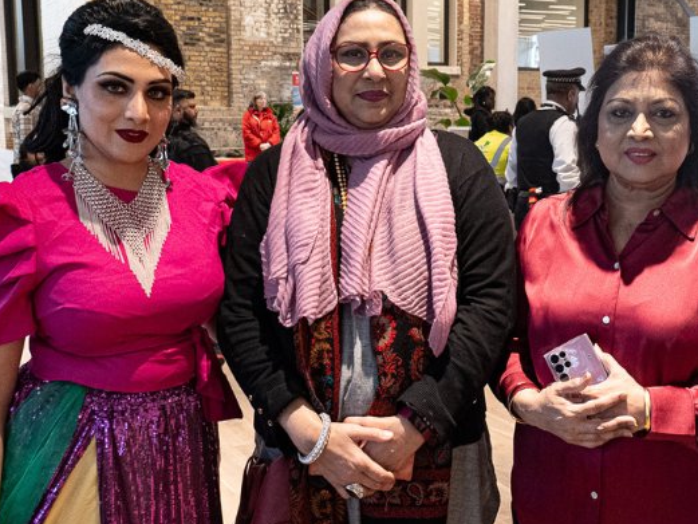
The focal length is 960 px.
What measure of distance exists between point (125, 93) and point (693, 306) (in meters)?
1.04

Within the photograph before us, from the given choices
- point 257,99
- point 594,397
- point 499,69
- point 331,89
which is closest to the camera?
point 594,397

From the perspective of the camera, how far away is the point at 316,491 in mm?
1761

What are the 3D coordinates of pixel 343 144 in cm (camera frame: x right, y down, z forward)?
(-1, -21, 174)

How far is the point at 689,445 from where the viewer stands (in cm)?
149

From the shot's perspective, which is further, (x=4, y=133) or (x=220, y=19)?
(x=4, y=133)

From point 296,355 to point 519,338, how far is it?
1.35ft

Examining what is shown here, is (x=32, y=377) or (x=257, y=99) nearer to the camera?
(x=32, y=377)

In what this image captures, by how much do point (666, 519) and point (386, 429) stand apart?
50 cm

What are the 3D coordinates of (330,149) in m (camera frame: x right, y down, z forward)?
(-0.03, -0.20, 1.75)

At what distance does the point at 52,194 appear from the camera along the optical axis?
174 cm

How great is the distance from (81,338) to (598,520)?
93cm

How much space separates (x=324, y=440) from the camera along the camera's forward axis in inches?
64.2

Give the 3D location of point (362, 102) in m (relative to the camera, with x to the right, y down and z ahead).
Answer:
(0.03, -0.28, 1.71)

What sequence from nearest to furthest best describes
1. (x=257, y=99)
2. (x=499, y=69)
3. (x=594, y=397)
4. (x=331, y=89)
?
(x=594, y=397) < (x=331, y=89) < (x=257, y=99) < (x=499, y=69)

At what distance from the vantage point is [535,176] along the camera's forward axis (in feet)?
20.8

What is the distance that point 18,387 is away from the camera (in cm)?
178

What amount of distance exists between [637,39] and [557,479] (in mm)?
779

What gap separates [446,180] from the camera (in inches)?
67.6

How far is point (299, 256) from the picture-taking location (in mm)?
1652

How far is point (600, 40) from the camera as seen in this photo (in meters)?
16.4

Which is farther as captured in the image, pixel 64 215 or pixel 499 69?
pixel 499 69

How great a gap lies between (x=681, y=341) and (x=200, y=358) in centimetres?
86
